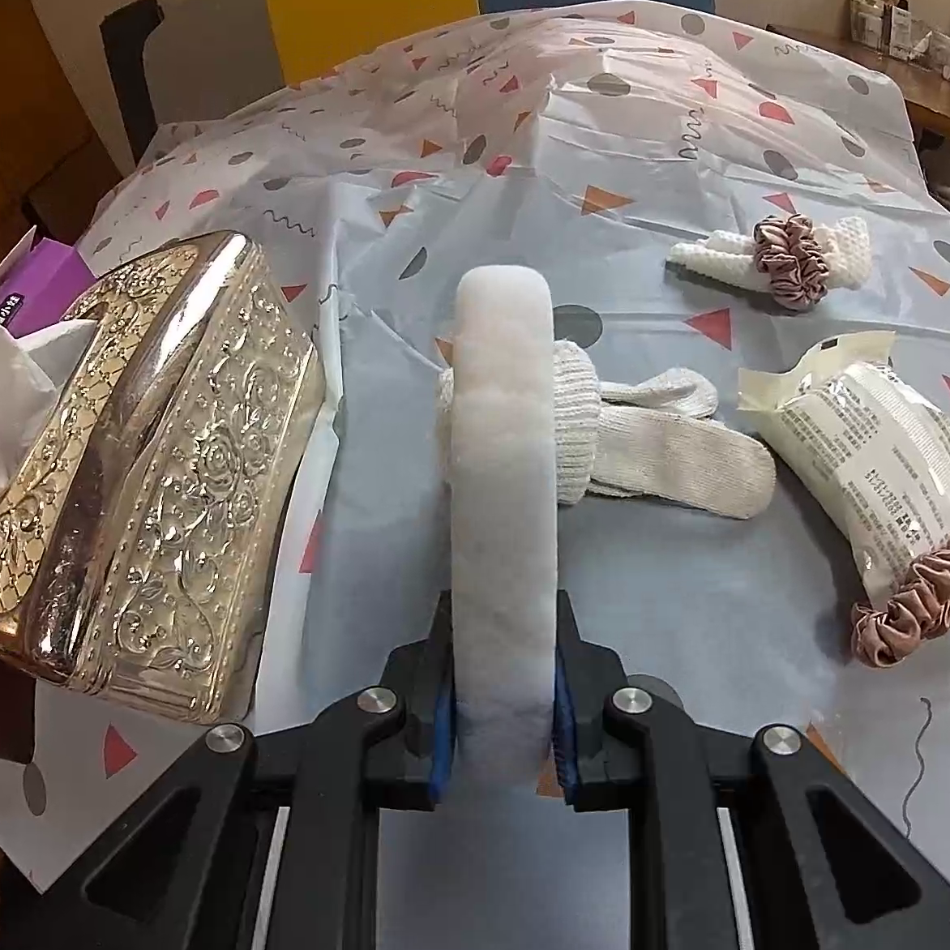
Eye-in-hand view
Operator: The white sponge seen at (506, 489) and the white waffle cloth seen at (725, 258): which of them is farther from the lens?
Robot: white waffle cloth
